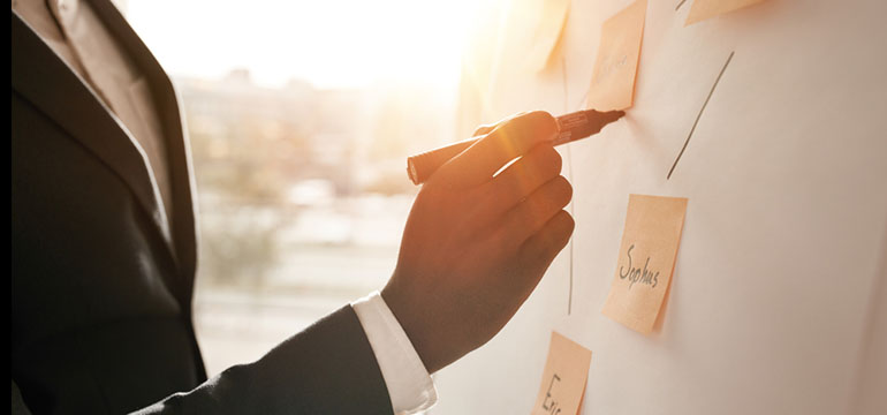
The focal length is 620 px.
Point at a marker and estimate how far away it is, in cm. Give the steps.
Pixel: (566, 135)
Edges: (407, 167), (623, 114)
Size in pixels = √((623 − 407)² + (167 − 114)²) = 222 px
Physical size ≈ 12.8 cm
Distance from the camera = focal length × physical size ÷ size in pixels = 620 × 12.8 ÷ 222 = 35.7 cm
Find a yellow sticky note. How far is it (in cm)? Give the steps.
Pixel: (645, 259)
Edges: (629, 327), (661, 197)
Size in pixels = √((661 − 629)² + (327 − 197)²) = 134 px
Physical size ≈ 7.4 cm
Distance from the camera = focal length × physical size ÷ size in pixels = 620 × 7.4 ÷ 134 = 34.2 cm
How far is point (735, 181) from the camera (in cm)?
29.2
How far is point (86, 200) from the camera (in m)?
0.500
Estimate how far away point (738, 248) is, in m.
0.288
